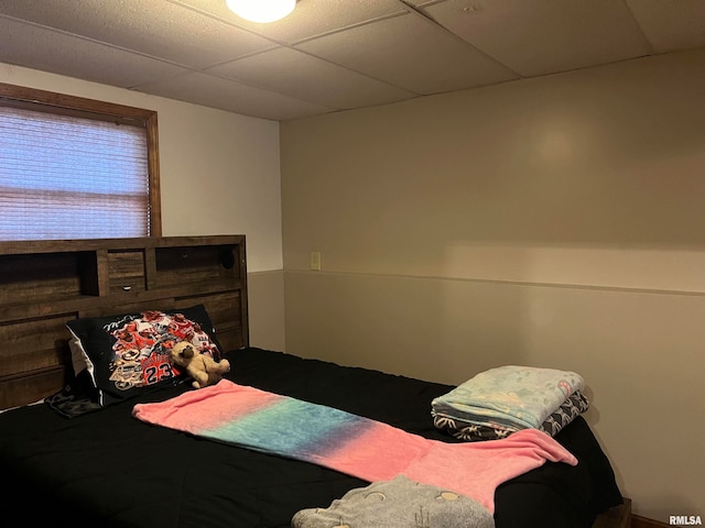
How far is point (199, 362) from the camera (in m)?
2.359
